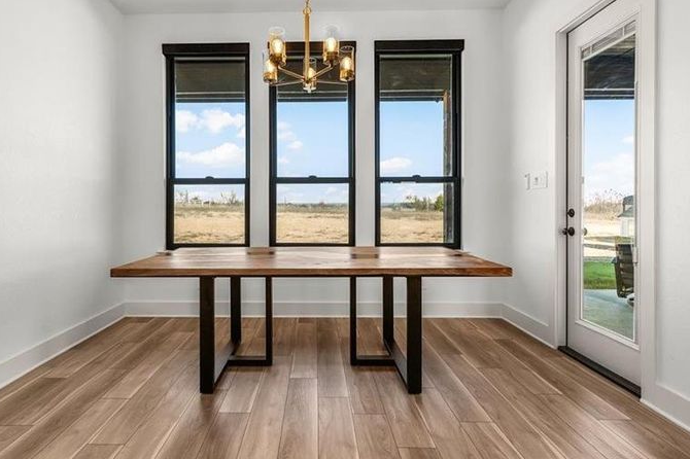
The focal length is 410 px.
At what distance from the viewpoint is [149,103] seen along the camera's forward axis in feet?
12.6

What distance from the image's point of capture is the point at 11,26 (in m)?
2.32

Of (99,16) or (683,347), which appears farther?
(99,16)

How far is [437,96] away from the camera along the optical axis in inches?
163

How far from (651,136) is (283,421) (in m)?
2.40

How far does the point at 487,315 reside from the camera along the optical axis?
4168 millimetres

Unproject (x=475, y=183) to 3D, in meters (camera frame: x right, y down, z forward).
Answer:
(1.24, -0.46, 4.13)

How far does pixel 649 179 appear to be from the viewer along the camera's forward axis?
233 cm

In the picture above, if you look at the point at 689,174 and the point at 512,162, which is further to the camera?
the point at 512,162

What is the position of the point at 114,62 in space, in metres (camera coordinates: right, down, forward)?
(-2.18, -1.58, 3.60)

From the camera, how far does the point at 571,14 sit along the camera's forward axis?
2998 millimetres

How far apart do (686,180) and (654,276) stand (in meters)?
0.51

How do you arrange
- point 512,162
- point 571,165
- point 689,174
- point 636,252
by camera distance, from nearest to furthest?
point 689,174, point 636,252, point 571,165, point 512,162

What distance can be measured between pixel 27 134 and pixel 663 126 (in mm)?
3728

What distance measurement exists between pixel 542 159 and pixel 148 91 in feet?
11.9

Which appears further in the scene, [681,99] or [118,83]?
[118,83]

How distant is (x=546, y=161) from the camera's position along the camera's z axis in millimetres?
3353

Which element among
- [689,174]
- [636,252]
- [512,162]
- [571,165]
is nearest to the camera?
[689,174]

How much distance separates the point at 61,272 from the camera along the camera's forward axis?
9.48 ft

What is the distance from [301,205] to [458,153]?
1.63 m

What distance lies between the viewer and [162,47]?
3.80 metres

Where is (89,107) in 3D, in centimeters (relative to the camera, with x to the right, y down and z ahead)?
(-216, -103, 322)

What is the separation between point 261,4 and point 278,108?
0.96 m
